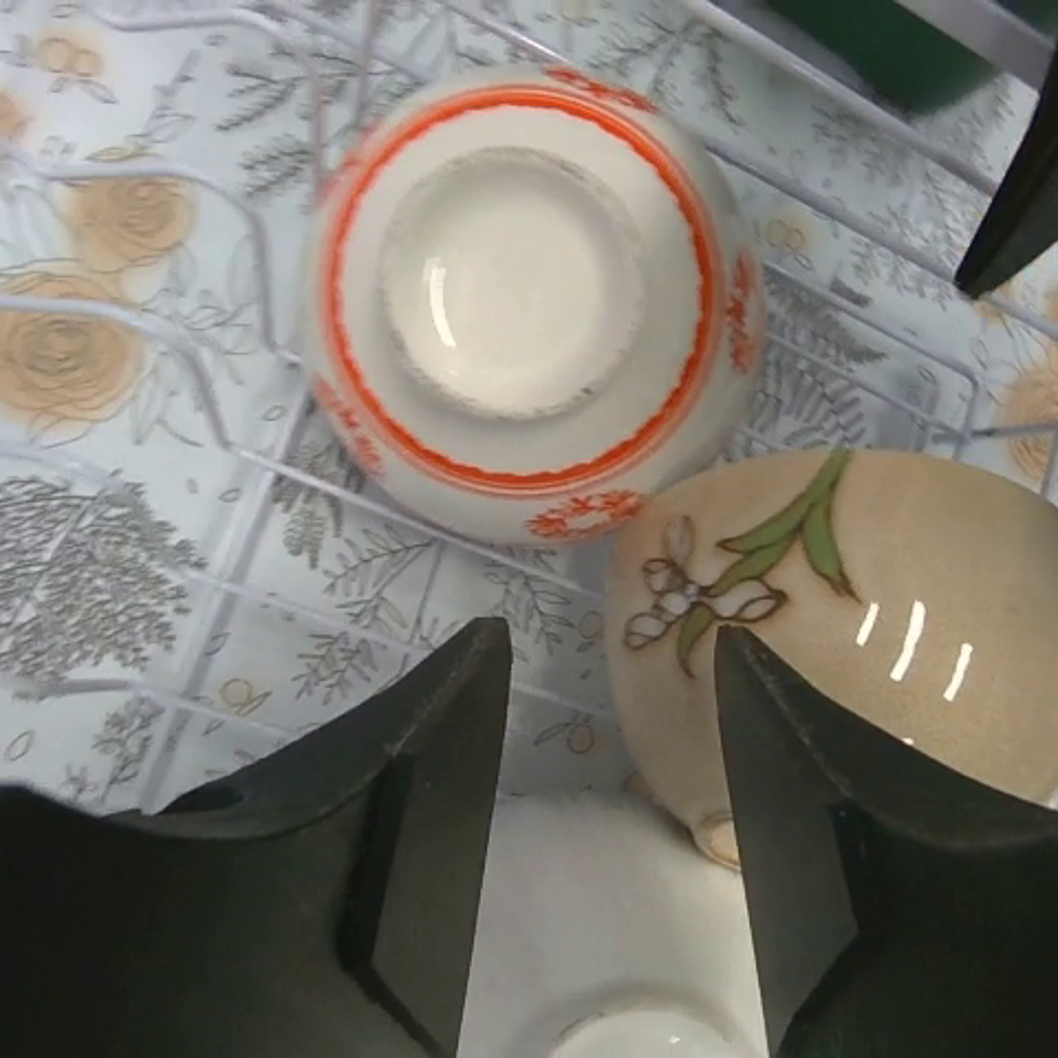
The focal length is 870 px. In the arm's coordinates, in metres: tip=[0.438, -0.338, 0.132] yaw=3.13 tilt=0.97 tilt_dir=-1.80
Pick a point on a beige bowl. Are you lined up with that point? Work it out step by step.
Beige bowl: at (926, 589)
Spot straight below the gripper: (503, 621)
Gap right in the image ≈ 0.058 m
Gap up in the image ≈ 0.009 m
Image right, in the arm's axes = (cos(yaw), sin(yaw)) = (cos(3.13), sin(3.13)) = (-1.000, 0.012)
Image up, in the arm's axes = (-sin(yaw), cos(yaw)) = (-0.012, -1.000)
Move = gap right · image right + gap up · image up = 0.058 · (-1.000, 0.012) + 0.009 · (-0.012, -1.000) = (-0.058, -0.008) m
Target = tip + move = (0.438, -0.338) + (-0.058, -0.008) = (0.380, -0.346) m
Length of the move = √((-0.058)² + (-0.008)²) = 0.059 m
Lined up (within 0.02 m)? 0.059 ≥ 0.02, so no
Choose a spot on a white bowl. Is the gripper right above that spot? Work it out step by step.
White bowl: at (534, 320)
Spot straight below the gripper: (503, 621)
Gap right in the image ≈ -0.012 m (as if seen from straight overhead; perspective puts the point's pixel right of the landing spot)
Gap up in the image ≈ 0.058 m
Image right, in the arm's axes = (cos(yaw), sin(yaw)) = (cos(3.13), sin(3.13)) = (-1.000, 0.012)
Image up, in the arm's axes = (-sin(yaw), cos(yaw)) = (-0.012, -1.000)
Move = gap right · image right + gap up · image up = -0.012 · (-1.000, 0.012) + 0.058 · (-0.012, -1.000) = (0.011, -0.058) m
Target = tip + move = (0.438, -0.338) + (0.011, -0.058) = (0.449, -0.396) m
Length of the move = √(0.011² + (-0.058)²) = 0.059 m
Lined up (within 0.02 m)? 0.059 ≥ 0.02, so no
